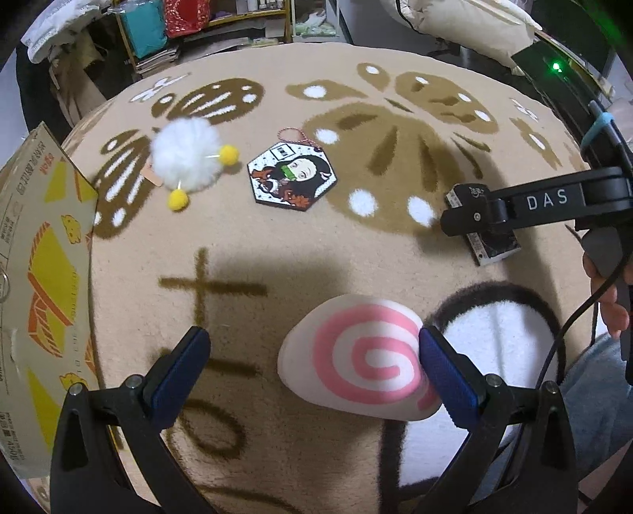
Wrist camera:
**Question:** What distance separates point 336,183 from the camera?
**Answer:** 18.1 cm.

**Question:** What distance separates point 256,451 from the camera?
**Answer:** 10.7 cm.

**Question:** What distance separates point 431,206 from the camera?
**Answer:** 17.7 cm.

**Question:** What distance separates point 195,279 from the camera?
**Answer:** 14.8 cm.

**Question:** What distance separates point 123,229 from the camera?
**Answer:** 16.1 cm.

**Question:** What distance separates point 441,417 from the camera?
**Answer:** 11.8 cm.

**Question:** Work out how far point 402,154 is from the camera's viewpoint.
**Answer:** 19.7 cm.

